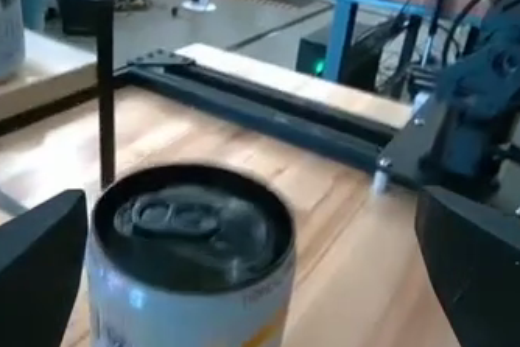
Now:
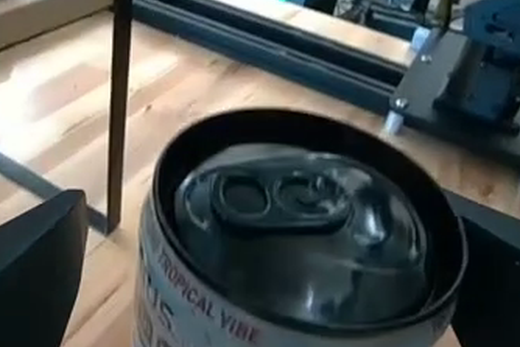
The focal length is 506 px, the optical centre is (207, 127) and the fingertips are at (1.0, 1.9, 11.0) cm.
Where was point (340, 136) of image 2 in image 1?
[229, 180]
